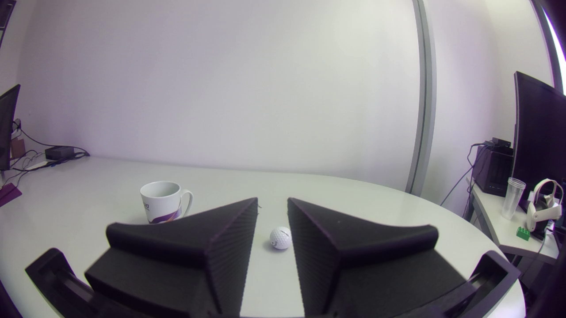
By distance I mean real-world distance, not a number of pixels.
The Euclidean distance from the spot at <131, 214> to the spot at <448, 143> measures 55.5 inches.
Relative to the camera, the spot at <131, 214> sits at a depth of 15.0 inches.
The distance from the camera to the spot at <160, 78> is 28.2 inches.
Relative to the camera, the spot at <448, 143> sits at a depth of 32.5 inches.
